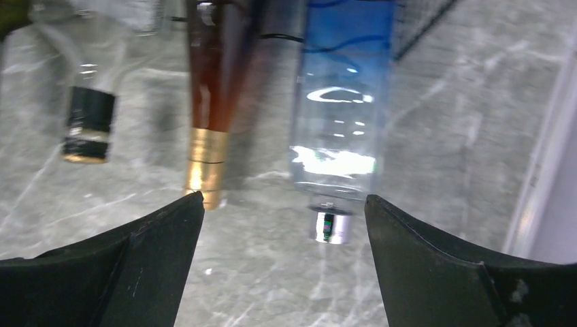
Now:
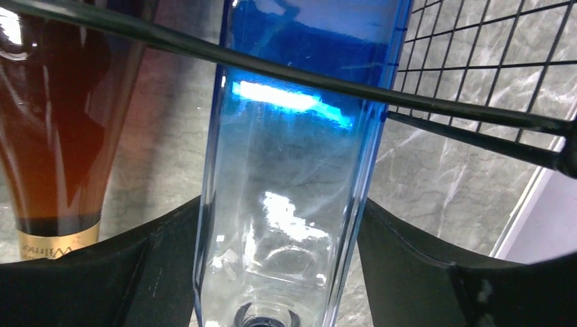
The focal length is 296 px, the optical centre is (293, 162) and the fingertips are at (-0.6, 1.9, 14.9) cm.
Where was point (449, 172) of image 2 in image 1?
[466, 118]
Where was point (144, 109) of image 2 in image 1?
[251, 80]
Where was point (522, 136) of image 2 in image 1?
[526, 89]
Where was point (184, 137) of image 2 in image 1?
[274, 97]
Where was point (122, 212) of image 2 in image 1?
[235, 148]
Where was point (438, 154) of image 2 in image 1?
[455, 105]
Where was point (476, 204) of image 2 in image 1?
[497, 146]
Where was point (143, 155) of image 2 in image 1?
[249, 109]
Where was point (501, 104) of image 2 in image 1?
[500, 65]
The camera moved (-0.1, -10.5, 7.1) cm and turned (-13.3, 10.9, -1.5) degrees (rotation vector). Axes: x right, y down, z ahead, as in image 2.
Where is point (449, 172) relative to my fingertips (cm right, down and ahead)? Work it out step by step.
In image 1: (466, 118)
Lens distortion: small
Without the rotation = (466, 118) rotated by (13.3, -10.9, 1.5) degrees = (407, 55)
Parallax in y = 55 - 172 = -117 px
Pixels from centre = 55 - 162 = -107 px
Depth = (focal length * move down - pixels from centre * move ahead) / parallax = (296 * (-10.5) - (-107) * 7.1) / (-117) = (-3108 - (-759.7)) / (-117) = -2348.3 / (-117) = 20.1 cm
Right of the camera = (x - centre x) * depth / focal length = (449 - 293) * 20.1 / 296 = 10.6 cm
Down from the camera = (y - centre y) * depth / focal length = (172 - 162) * 20.1 / 296 = 0.7 cm
Offset = (right, down, depth) - fingertips = (10.6, 0.7, 20.1) - (-0.6, 1.9, 14.9) = (11.2, -1.2, 5.2) cm
Between the fingers? no
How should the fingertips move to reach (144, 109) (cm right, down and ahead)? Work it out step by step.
In image 1: (251, 80)
Lens distortion: small
Without the rotation = (251, 80) rotated by (13.3, -10.9, 1.5) degrees = (187, -9)
Parallax in y = -9 - 109 = -118 px
Pixels from centre = -9 - 162 = -171 px
Depth = (focal length * move down - pixels from centre * move ahead) / parallax = (296 * (-10.5) - (-171) * 7.1) / (-118) = (-3108 - (-1214.1)) / (-118) = -1893.9 / (-118) = 16.1 cm
Right of the camera = (x - centre x) * depth / focal length = (144 - 293) * 16.1 / 296 = -8.1 cm
Down from the camera = (y - centre y) * depth / focal length = (109 - 162) * 16.1 / 296 = -2.9 cm
Offset = (right, down, depth) - fingertips = (-8.1, -2.9, 16.1) - (-0.6, 1.9, 14.9) = (-7.5, -4.8, 1.2) cm
Between the fingers? no
